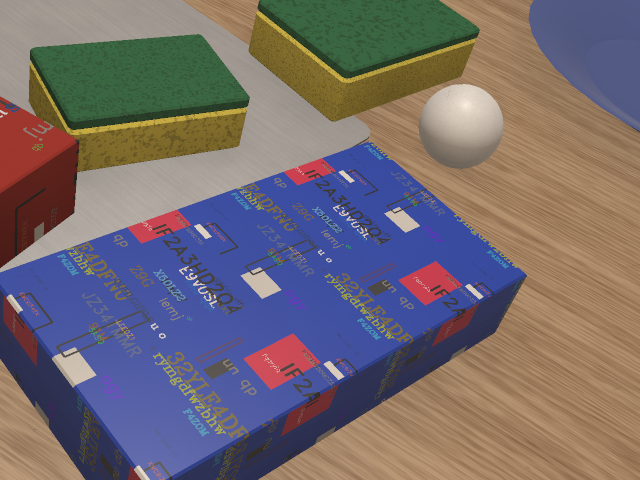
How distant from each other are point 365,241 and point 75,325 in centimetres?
11.7

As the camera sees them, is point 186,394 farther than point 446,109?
No

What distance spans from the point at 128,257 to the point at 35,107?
0.440 feet

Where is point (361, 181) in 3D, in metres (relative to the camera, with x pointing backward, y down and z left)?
(-0.372, -0.024, -0.017)

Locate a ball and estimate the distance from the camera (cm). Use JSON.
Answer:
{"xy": [461, 126], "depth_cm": 43.3}

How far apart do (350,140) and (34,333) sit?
8.81 inches

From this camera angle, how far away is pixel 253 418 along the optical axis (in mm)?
271

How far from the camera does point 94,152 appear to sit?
15.10 inches

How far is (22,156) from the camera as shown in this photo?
0.33 m

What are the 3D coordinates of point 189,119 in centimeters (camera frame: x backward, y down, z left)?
(-39.8, -5.4, 5.9)

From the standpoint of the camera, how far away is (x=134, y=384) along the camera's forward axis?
0.886 feet

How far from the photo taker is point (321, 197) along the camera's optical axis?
357mm

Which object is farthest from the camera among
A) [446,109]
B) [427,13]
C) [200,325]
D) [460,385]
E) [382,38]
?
[427,13]

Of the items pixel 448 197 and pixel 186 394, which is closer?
pixel 186 394

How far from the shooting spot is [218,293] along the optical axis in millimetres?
306

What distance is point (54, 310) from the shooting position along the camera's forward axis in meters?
0.28

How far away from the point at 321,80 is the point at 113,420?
247 mm

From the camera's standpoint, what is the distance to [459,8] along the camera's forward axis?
0.60m
